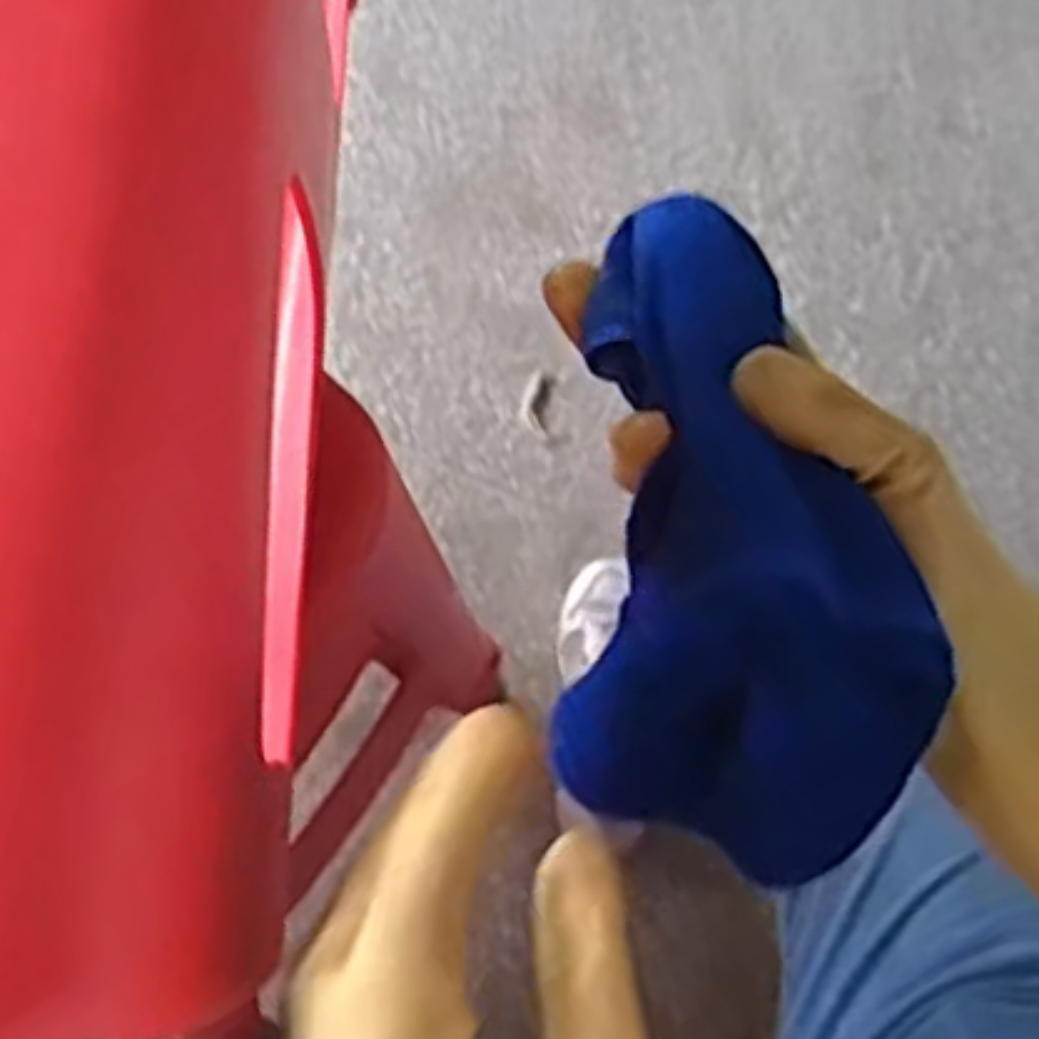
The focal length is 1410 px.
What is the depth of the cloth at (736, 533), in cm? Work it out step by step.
Endpoints: (710, 198), (667, 825)
Actual span ≈ 21.5 cm
Span in pixels = sqrt((710 - 667)^2 + (825 - 198)^2) = 628 px
Distance from the camera = focal length * actual span / span in pixels = 1410 * 21.5 / 628 = 48.3 cm
